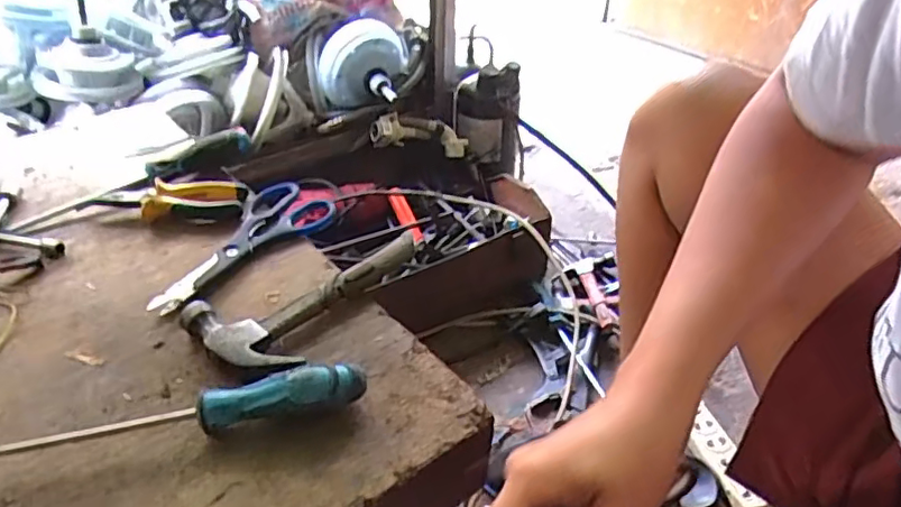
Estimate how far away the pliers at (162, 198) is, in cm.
64.0
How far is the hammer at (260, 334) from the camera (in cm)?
54.0
